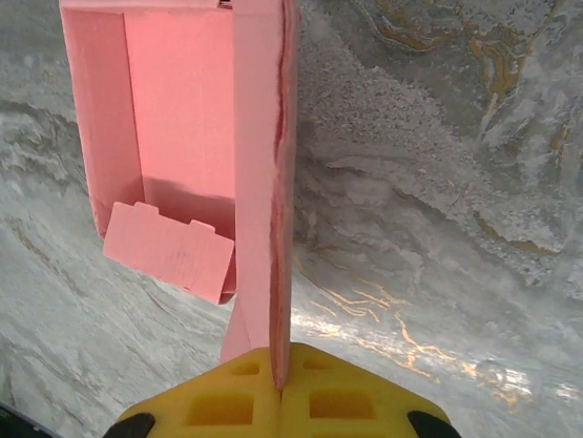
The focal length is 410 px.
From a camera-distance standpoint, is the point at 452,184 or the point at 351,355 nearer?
the point at 452,184

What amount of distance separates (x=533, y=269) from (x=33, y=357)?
0.45 m

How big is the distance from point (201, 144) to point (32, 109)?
0.666 ft

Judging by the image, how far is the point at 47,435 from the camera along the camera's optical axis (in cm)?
42.2

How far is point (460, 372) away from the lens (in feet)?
0.73

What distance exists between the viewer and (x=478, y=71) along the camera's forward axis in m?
0.19

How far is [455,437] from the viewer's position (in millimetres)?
58

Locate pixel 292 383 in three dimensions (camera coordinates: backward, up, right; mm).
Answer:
(-73, -29, 0)

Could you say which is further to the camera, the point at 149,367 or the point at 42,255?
the point at 42,255

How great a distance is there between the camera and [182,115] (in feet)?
0.79

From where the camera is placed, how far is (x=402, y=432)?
0.06m

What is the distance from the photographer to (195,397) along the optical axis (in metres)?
0.07

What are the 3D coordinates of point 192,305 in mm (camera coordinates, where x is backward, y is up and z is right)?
(-298, -63, -72)

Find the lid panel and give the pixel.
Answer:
(258,116)

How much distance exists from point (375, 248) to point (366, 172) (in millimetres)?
42

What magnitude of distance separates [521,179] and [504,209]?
16mm

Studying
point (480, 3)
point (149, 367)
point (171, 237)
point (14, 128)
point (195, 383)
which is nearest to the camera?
point (195, 383)

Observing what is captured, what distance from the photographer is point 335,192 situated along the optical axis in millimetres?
236
